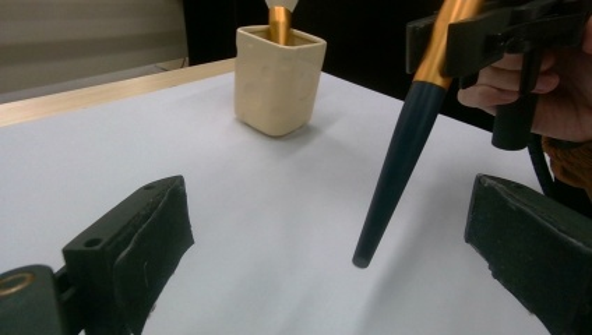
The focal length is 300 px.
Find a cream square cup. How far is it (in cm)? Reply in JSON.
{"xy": [277, 69], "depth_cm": 30.9}
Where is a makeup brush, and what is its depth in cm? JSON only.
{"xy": [284, 24], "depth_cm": 35.1}
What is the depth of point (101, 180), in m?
0.259
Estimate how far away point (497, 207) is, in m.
0.080
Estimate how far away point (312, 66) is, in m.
0.333
